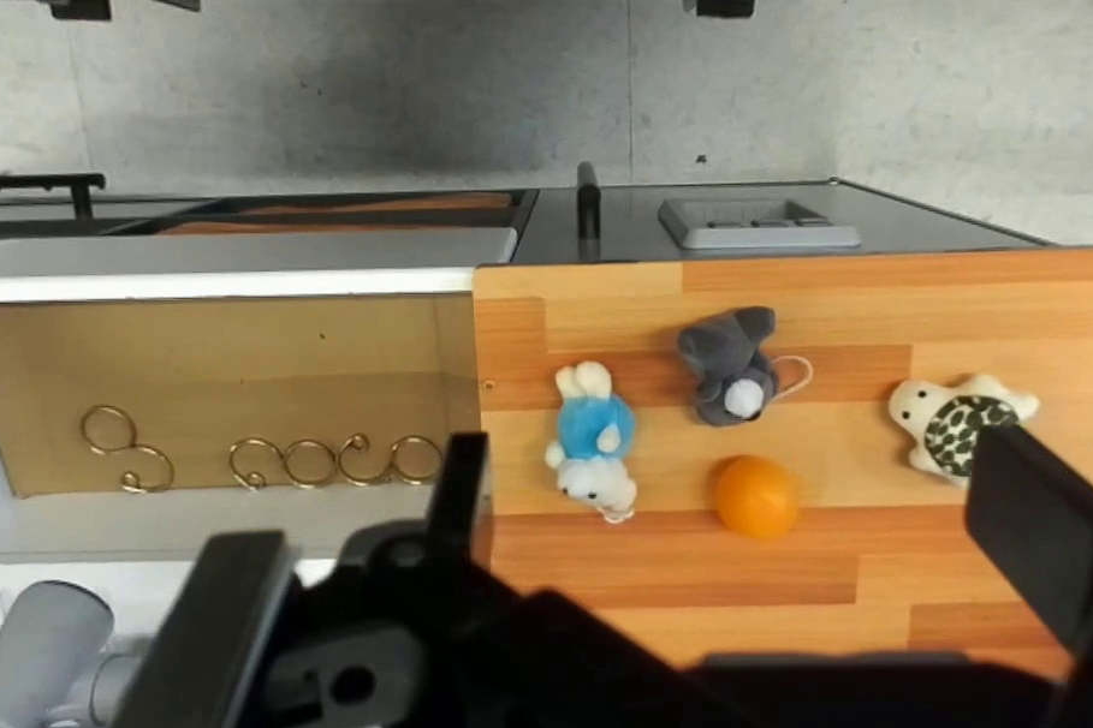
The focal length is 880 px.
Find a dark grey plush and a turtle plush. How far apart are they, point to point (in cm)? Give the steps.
Dark grey plush: at (728, 363), depth ≈ 42.2 cm
Turtle plush: at (952, 419), depth ≈ 43.8 cm
Gap across the image ≈ 11.7 cm
Depth gap = 43.8 - 42.2 = 1.6 cm
Straight-line distance = √(gap across the image² + depth gap²) = √(11.7² + 1.6²) = 11.8 cm
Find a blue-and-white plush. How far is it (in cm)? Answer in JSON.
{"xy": [594, 428], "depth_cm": 43.8}
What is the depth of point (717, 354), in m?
0.420
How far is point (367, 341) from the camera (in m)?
0.552
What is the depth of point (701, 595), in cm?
49.9
